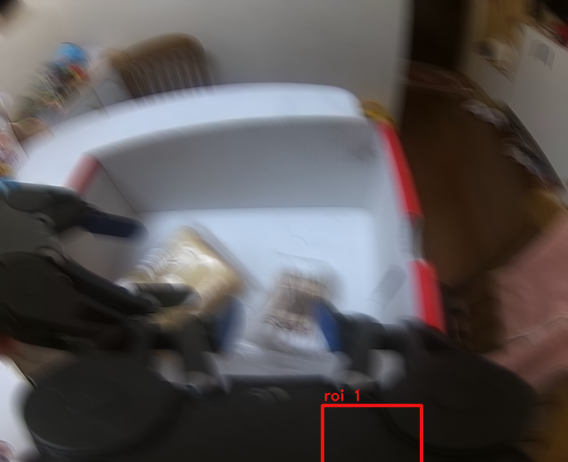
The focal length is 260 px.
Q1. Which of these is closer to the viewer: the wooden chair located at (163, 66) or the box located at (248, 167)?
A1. The box is in front.

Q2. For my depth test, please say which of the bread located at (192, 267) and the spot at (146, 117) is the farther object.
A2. Probably the spot at (146, 117).

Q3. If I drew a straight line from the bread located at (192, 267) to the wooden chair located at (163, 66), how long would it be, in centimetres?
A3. Looks like 118.6 cm.

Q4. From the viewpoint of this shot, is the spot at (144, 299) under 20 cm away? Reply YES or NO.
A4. YES

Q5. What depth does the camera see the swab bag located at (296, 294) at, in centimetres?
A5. The depth is 19.9 cm.

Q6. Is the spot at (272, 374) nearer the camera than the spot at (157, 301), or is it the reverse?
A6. Should be the spot at (157, 301).

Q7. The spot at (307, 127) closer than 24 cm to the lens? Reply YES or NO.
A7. YES

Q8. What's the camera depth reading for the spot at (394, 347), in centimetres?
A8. The depth is 8.7 cm.

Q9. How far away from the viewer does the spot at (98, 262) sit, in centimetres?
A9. The camera is 22.9 cm from the spot at (98, 262).

